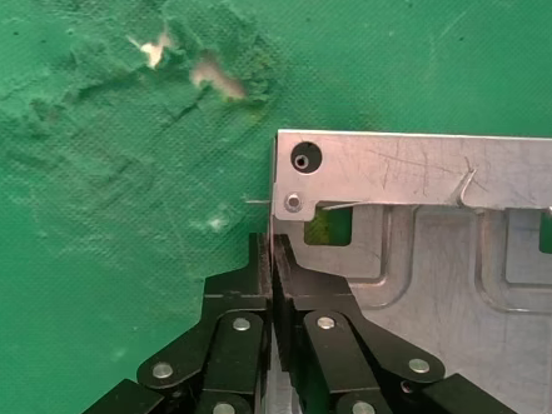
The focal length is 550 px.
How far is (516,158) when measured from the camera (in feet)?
0.483

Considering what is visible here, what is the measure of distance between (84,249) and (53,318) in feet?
0.078

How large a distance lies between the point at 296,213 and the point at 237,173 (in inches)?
1.38

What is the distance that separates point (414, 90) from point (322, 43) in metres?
0.033

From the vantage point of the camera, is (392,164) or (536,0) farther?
(536,0)

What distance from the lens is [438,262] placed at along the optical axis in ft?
0.554

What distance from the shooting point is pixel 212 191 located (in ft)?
0.569

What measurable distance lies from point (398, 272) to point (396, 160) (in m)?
0.039

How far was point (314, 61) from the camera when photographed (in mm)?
176

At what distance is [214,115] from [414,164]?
0.208ft

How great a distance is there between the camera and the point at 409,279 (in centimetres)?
16.8

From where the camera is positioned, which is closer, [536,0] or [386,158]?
[386,158]

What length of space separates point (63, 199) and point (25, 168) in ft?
0.048

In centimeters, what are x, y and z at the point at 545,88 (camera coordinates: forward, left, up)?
(18.7, -8.8, 3.9)

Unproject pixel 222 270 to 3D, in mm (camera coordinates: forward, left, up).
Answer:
(174, 17, -21)

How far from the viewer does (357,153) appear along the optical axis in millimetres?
146

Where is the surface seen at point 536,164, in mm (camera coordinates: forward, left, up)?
(147, -68, 11)

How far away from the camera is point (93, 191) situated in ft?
0.549

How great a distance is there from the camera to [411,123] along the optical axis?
0.594ft

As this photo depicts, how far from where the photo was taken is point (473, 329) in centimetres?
16.8
